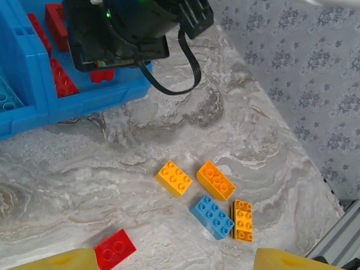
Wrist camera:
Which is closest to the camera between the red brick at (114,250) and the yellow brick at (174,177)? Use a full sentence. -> When the red brick at (114,250) and the yellow brick at (174,177) are compared by distance to the camera, the closer is the red brick.
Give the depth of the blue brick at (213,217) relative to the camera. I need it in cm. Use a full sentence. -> From where the picture was taken, the blue brick at (213,217) is about 39.5 cm away.
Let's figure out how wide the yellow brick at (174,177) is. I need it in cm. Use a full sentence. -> To grasp the yellow brick at (174,177), the gripper must open about 4.9 cm.
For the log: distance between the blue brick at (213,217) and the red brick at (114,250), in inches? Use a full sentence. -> Between the blue brick at (213,217) and the red brick at (114,250), the distance is 6.0 in.
